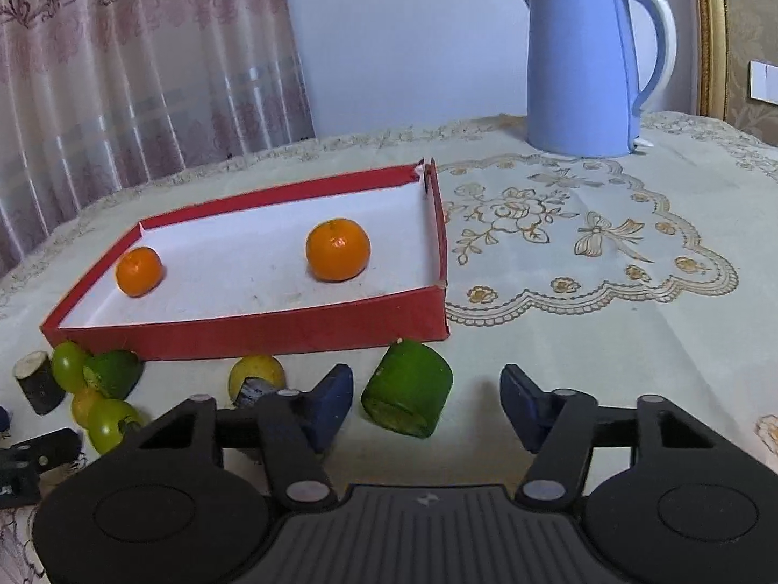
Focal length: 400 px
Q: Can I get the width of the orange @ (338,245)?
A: roughly 4.2cm
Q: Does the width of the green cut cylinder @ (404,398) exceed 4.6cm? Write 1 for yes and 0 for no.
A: 0
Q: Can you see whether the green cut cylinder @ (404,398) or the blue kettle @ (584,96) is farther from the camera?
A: the blue kettle
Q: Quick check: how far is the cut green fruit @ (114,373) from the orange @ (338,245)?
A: roughly 16.3cm
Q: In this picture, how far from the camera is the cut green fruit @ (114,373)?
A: roughly 17.6cm
